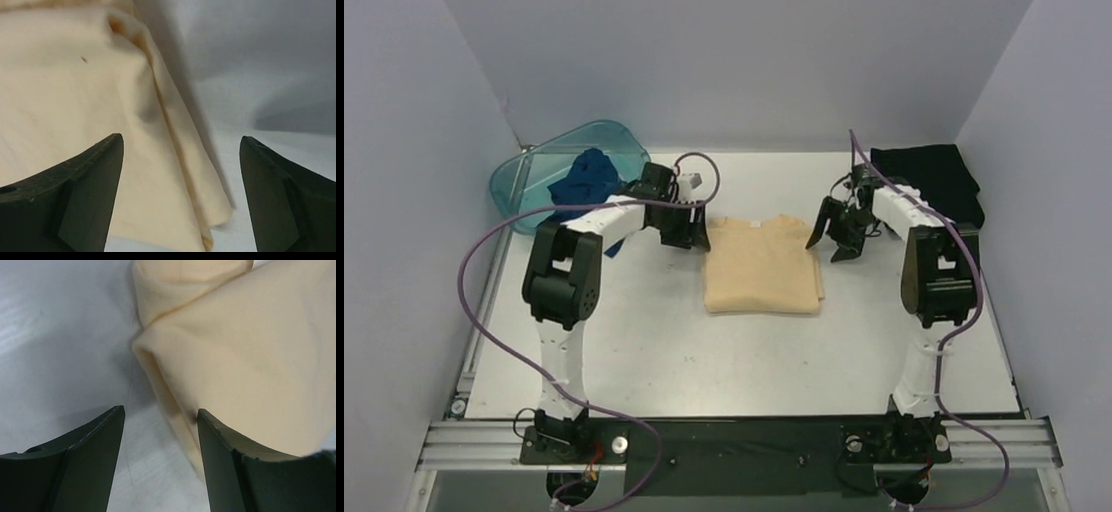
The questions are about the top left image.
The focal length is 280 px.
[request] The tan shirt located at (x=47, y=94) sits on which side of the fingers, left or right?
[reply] left
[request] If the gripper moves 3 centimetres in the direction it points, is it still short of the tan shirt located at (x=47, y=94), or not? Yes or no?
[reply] yes
